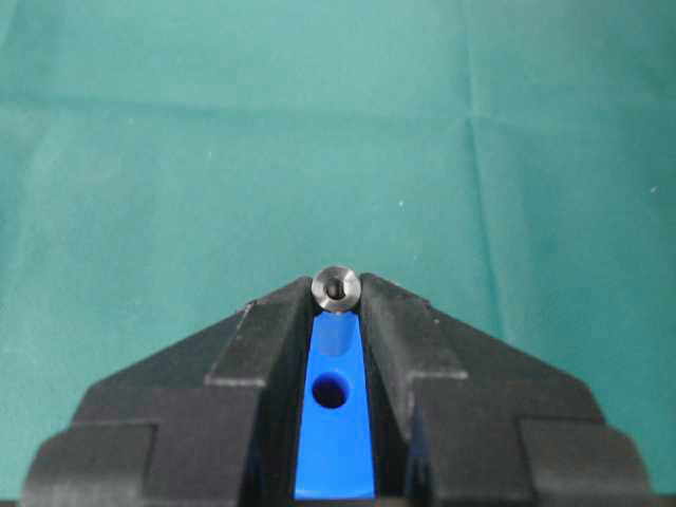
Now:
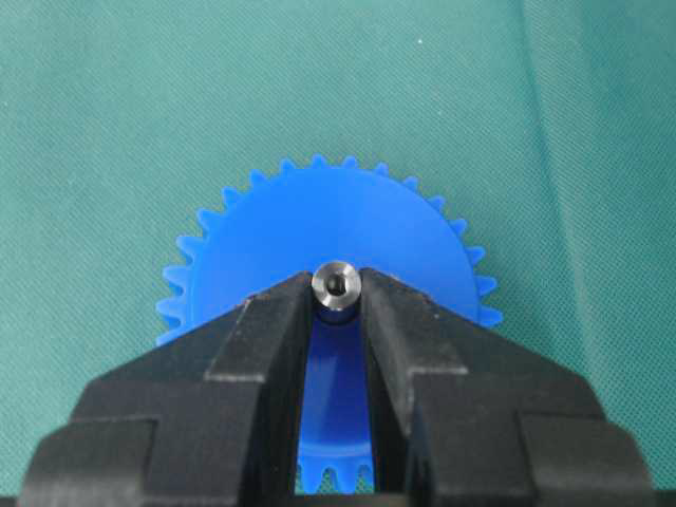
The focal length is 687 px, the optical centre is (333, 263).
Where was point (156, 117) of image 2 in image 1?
[202, 254]
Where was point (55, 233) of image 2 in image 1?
[125, 341]
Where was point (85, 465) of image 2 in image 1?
on the gripper
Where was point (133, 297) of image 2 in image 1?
hidden
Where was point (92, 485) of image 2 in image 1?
on the gripper
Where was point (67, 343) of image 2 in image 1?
hidden
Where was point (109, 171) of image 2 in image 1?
[166, 294]
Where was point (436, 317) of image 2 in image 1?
on the gripper
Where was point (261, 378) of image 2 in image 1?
on the gripper
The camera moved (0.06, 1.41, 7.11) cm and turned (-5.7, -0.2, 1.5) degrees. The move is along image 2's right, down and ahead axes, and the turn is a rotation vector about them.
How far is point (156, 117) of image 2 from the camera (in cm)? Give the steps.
Same point in image 1: (202, 254)
Lens distortion: small
Corrected for the turn = (202, 254) rotated by (5.7, 0.2, -1.5) degrees = (203, 189)
Disparity in y = 189 − 117 = 72 px
Pixels from centre = 189 − 263 = -74 px
Depth = (focal length × move down − pixels from centre × move ahead) / disparity = (687 × 1.41 − (-74) × 7.11) / 72 = (968.67 − (-526.14)) / 72 = 1494.81 / 72 = 20.8 cm
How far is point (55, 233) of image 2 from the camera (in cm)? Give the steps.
Same point in image 1: (125, 341)
Lens distortion: small
Corrected for the turn = (125, 341) rotated by (5.7, 0.2, -1.5) degrees = (130, 278)
Disparity in x = 130 − 55 = 75 px
Pixels from centre = 130 − 333 = -203 px
Depth = (focal length × move right − pixels from centre × move ahead) / disparity = (687 × 0.06 − (-203) × 7.11) / 75 = (41.22 − (-1443.33)) / 75 = 1484.55 / 75 = 19.8 cm
